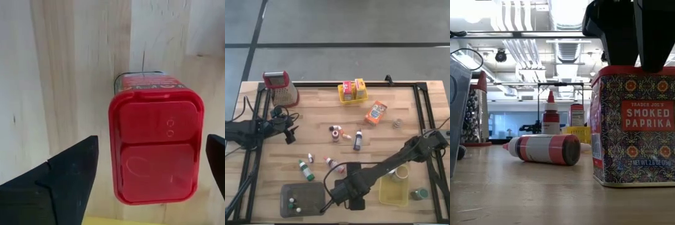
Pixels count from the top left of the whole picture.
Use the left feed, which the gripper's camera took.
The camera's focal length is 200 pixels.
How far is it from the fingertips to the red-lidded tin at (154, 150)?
about 0.3 in
